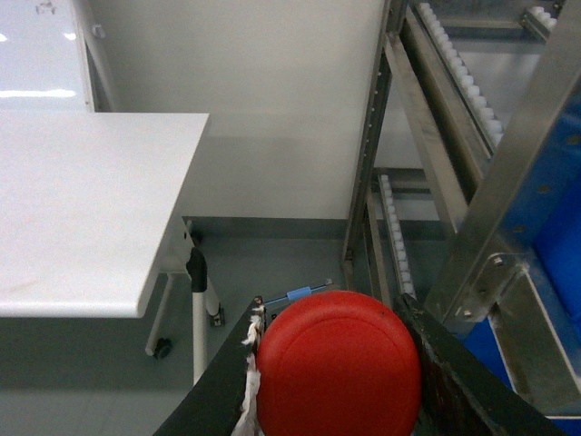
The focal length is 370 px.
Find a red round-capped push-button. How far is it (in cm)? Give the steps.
Location: (338, 362)
Endpoints: (257, 363), (418, 363)
Size in the image = 418 - 257 = 161 px
True size ≈ 3.5 cm
Depth = focal length × true size / size in the image = 370 × 3.5 / 161 = 8.0 cm
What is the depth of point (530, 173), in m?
0.33
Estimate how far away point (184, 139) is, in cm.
69.9
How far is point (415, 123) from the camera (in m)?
0.63
